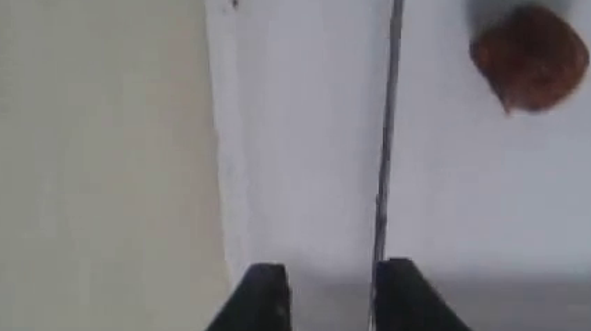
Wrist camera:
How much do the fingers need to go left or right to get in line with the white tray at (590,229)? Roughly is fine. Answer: right 70 mm
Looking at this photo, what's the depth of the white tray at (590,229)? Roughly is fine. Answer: approx. 182 mm
